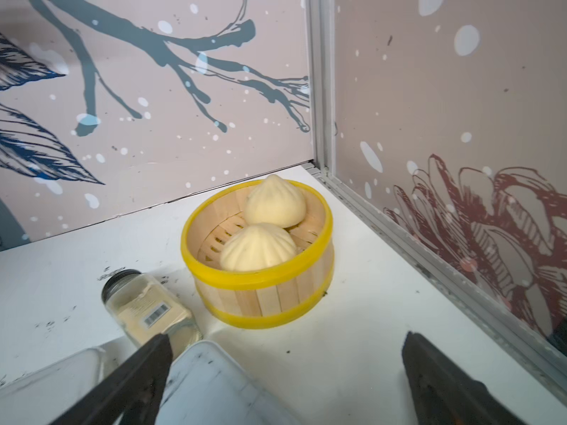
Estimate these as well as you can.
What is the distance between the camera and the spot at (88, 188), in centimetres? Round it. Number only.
44

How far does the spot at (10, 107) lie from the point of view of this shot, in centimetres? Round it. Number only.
36

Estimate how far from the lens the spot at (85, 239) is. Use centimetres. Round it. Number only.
39

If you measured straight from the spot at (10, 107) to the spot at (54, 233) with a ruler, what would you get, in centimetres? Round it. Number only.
20

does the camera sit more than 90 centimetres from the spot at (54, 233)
no

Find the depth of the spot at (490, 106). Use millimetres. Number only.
219

